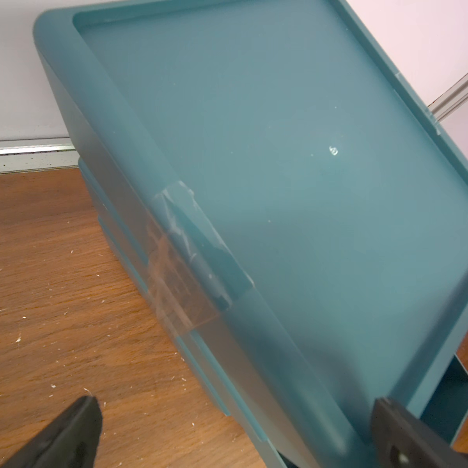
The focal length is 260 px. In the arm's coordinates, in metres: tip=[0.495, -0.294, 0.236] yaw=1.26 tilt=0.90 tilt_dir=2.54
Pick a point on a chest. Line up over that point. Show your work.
Chest: pixel (293, 161)
Going straight down, the gripper lands at: (174, 370)
Error right in the image ≈ 0.022 m
Error up in the image ≈ 0.094 m
Image right, in the arm's axes = (cos(yaw), sin(yaw)) = (cos(1.26), sin(1.26)) = (0.306, 0.952)
Image up, in the arm's axes = (-sin(yaw), cos(yaw)) = (-0.952, 0.306)
Move = error right × image right + error up × image up = 0.022 × (0.306, 0.952) + 0.094 × (-0.952, 0.306) = (-0.083, 0.050) m
Target = tip + move = (0.495, -0.294) + (-0.083, 0.050) = (0.412, -0.244) m
Length of the move = √((-0.083)² + 0.050²) = 0.097 m
Lined up before the move (within 0.02 m)? 0.097 ≥ 0.02, so no
